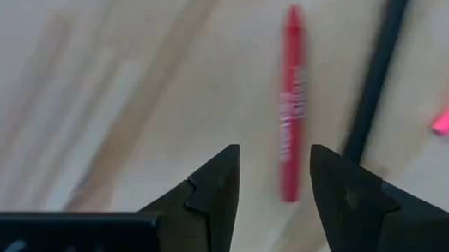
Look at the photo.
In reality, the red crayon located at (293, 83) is 1.2 cm wide.
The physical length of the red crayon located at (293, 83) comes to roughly 9.1 cm.
